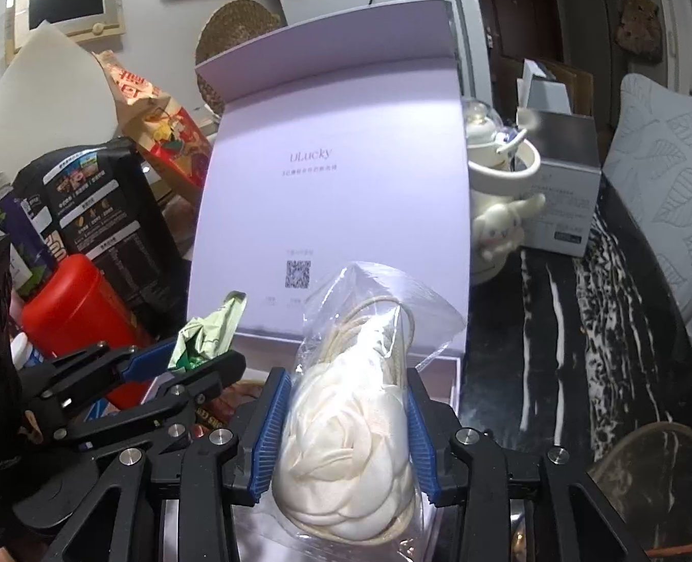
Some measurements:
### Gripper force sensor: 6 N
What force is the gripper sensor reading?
6 N

### am i right that the spot at <233, 32> is further from camera than the grey carton at pixel <561, 189>
Reply YES or NO.
YES.

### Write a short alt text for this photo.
A robot gripper holds a clear plastic packet with a white fabric flower above an open box on a cluttered table.

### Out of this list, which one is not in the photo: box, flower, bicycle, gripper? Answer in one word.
Bicycle

### What distance separates the grey carton at pixel <561, 189> from the white figurine cup at pixel <499, 199>?
Straight line: 10.1 cm.

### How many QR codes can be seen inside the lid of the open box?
There is one QR code inside the lid.

### In terms of distance to the camera, which is greater: the spot at <322, 466> or the white figurine cup at pixel <499, 199>?
I think the white figurine cup at pixel <499, 199>.

